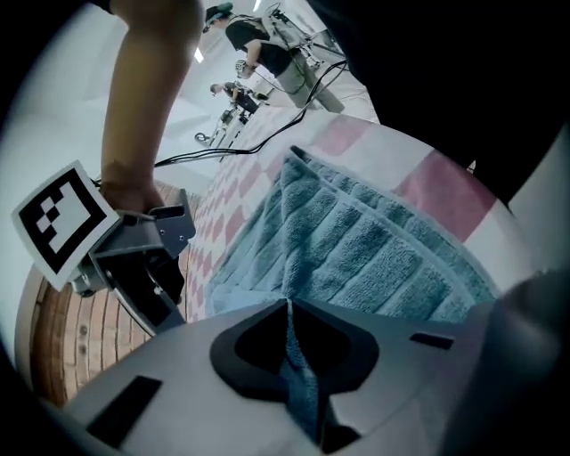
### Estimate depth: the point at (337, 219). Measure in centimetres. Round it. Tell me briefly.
12 cm.

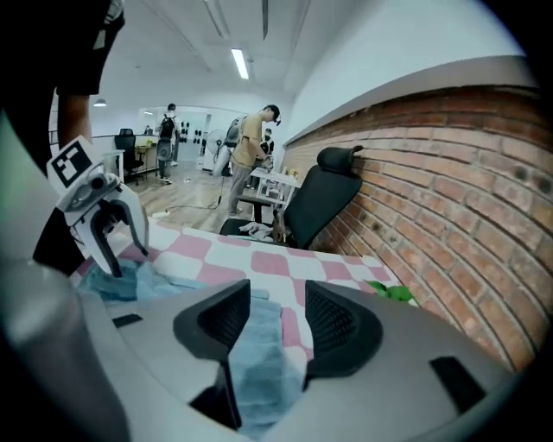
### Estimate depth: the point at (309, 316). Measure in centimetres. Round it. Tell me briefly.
9 cm.

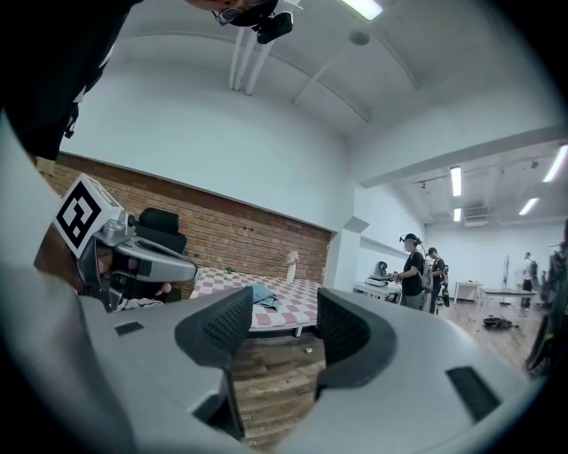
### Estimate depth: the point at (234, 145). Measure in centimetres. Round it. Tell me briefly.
118 cm.

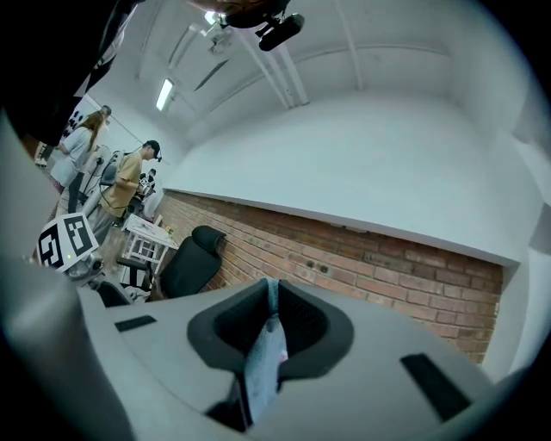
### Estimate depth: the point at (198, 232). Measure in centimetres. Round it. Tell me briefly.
95 cm.

